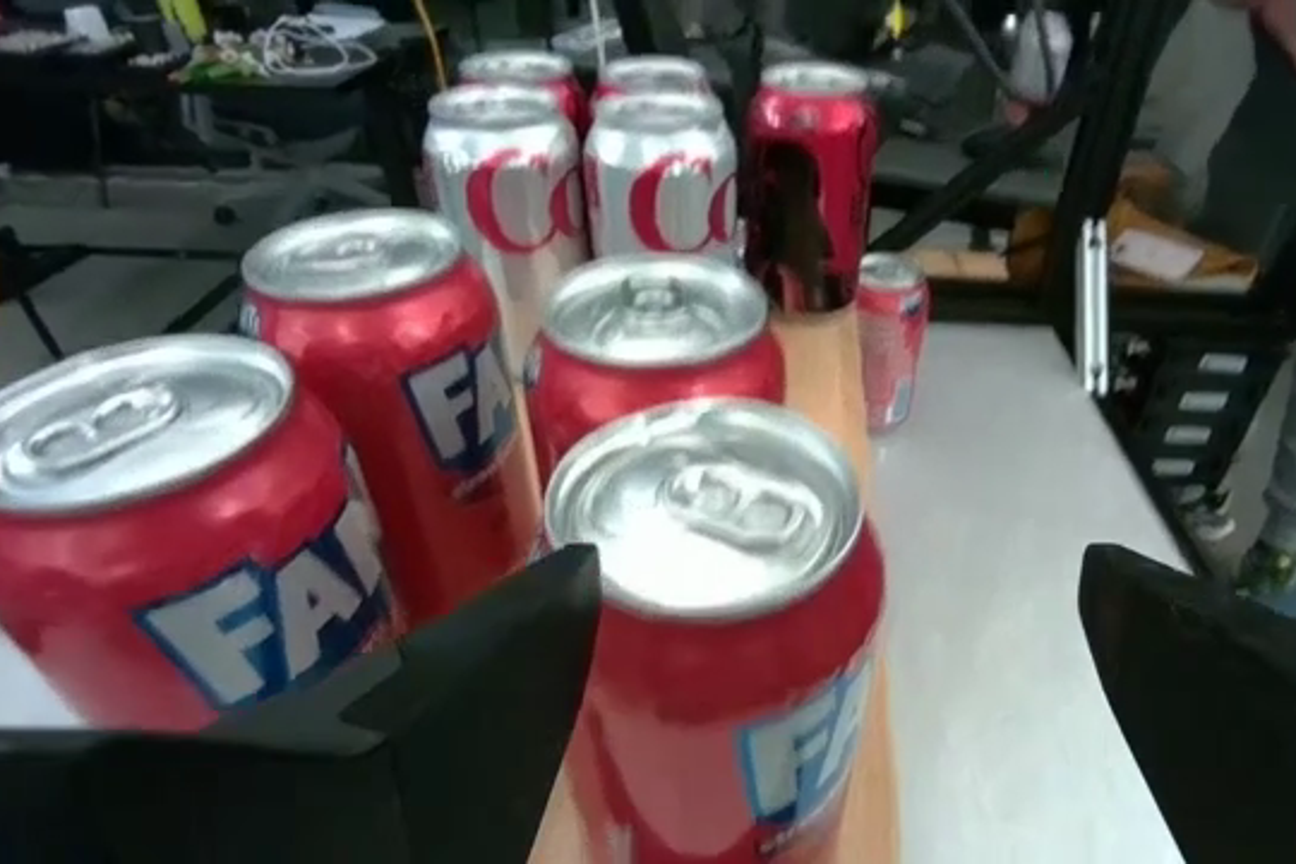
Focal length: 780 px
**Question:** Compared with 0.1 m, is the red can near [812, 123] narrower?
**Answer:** Yep.

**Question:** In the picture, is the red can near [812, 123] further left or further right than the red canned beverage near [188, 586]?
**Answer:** right

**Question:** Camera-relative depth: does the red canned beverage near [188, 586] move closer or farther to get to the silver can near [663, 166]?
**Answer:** farther

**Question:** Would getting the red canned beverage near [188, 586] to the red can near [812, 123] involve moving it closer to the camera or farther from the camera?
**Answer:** farther

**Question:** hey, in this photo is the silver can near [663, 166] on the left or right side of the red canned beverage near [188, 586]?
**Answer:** right

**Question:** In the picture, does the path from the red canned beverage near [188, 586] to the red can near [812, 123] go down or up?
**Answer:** up

